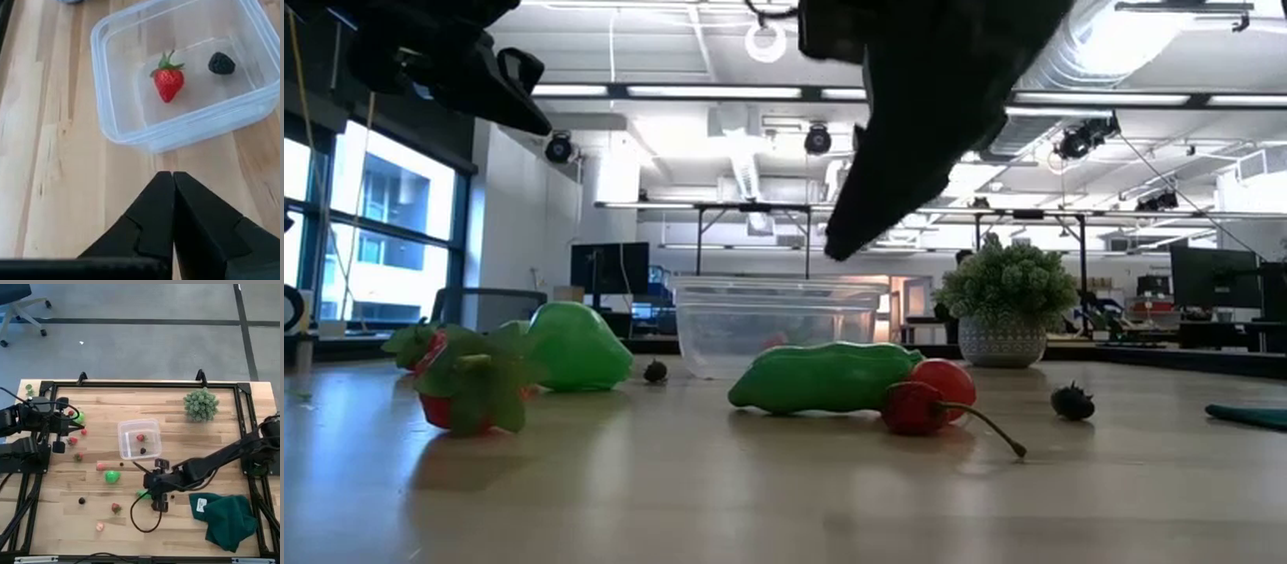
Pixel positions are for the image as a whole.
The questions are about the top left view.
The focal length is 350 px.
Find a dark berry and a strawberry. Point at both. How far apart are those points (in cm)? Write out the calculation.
Dark berry: at (222, 62), depth ≈ 35.9 cm
Strawberry: at (166, 80), depth ≈ 35.8 cm
Offset in the image plane ≈ 6.1 cm
Depth offset = 35.9 - 35.8 = 0.1 cm
Distance = √(offset in the image plane² + depth offset²) = √(6.1² + 0.1²) = 6.1 cm
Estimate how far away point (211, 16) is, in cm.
38.8
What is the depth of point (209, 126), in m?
0.31
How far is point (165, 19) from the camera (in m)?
0.39
